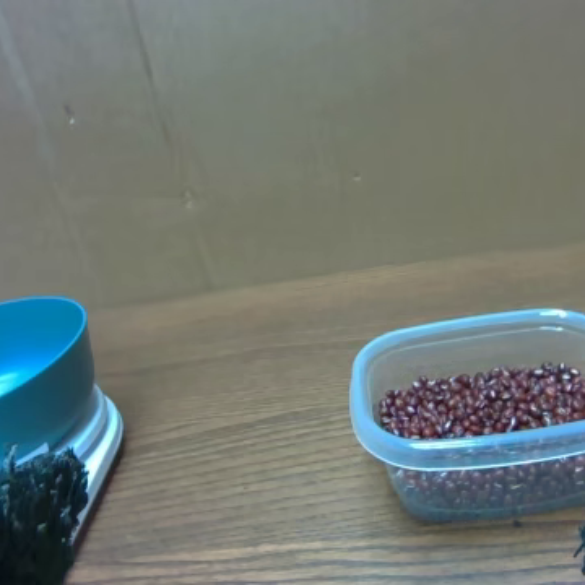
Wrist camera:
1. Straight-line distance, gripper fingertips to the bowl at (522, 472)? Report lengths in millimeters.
199 mm
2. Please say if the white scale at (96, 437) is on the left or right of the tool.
left
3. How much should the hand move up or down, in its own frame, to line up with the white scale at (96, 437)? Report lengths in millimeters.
177 mm down
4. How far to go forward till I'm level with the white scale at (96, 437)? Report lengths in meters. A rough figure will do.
0.22 m
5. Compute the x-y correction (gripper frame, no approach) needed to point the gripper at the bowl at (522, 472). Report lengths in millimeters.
89 mm right, then 121 mm down
